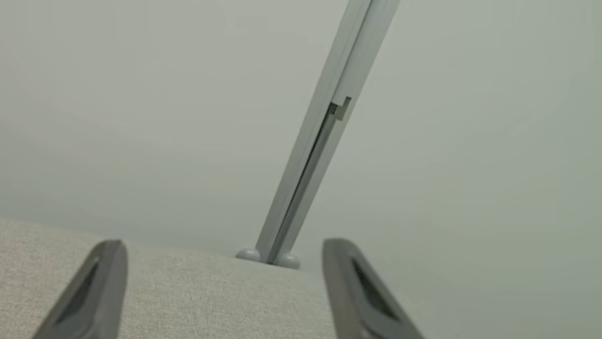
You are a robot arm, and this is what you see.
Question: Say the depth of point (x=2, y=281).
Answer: 282 millimetres

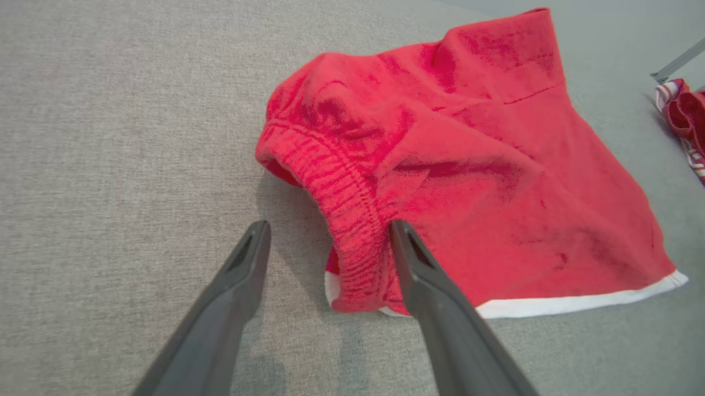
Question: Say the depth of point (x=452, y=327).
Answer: 66 millimetres

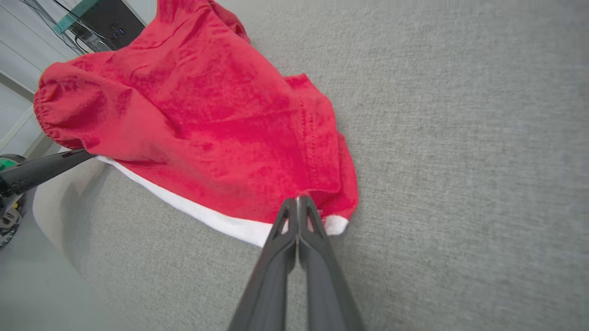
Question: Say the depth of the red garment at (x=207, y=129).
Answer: 165 millimetres

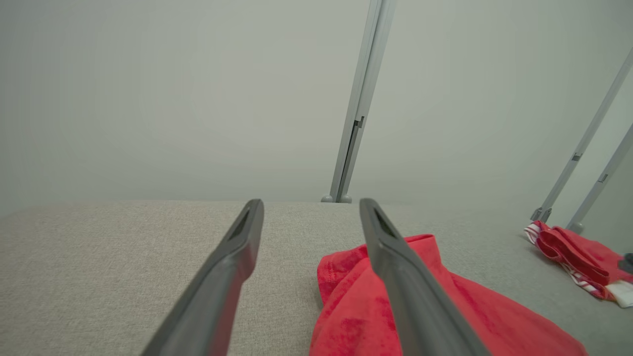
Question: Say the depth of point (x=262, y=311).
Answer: 229 millimetres

